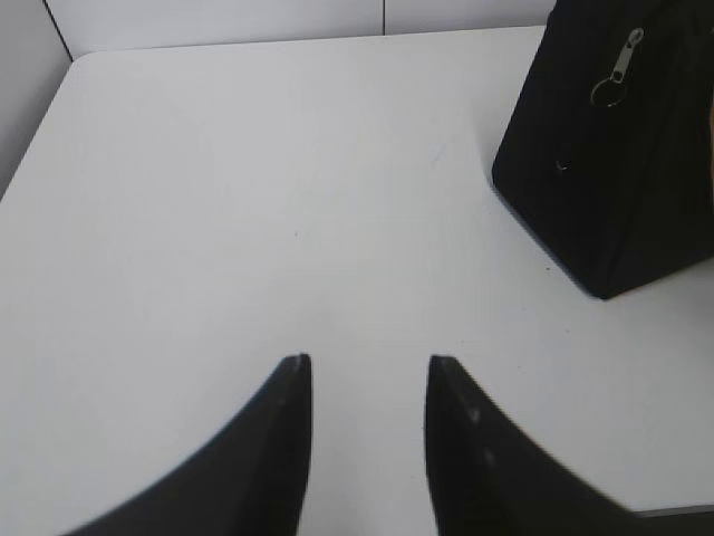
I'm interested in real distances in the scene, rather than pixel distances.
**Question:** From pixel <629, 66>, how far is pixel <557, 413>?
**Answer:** It's about 22.5 centimetres.

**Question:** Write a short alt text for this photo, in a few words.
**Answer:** Black bag on a white table, gripper in front

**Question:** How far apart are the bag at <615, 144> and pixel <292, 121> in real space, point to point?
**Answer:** 32.4 centimetres or so.

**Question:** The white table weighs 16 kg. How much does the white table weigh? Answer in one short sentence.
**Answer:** The white table weighs 16 kg.

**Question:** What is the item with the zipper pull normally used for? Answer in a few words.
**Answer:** Carrying or storing things

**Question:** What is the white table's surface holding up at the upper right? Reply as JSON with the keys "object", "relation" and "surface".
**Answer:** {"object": "black bag", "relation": "on", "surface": "white table"}

